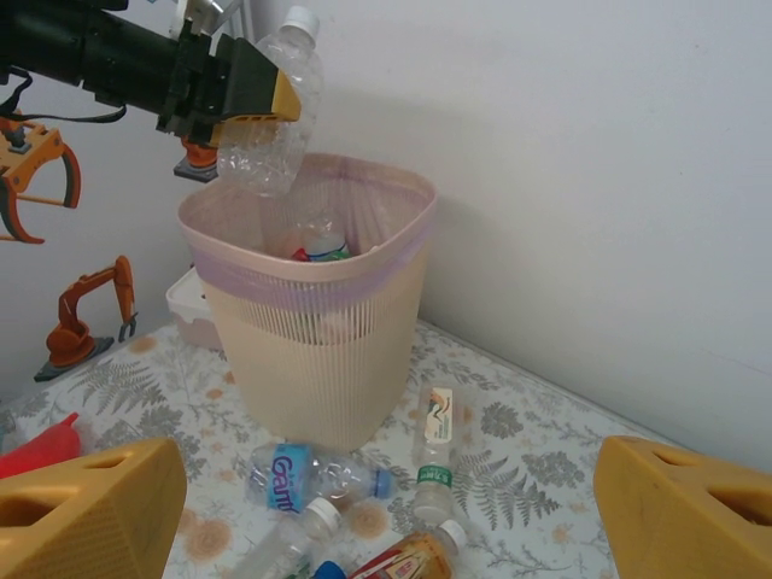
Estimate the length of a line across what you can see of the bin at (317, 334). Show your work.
Physical size: about 36.2 cm
Edges: (270, 430), (316, 154)
Size in pixels = sqrt((316 - 270)^2 + (430 - 154)^2) = 280 px
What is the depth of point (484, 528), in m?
0.53
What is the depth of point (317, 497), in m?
0.54
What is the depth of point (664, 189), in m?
0.55
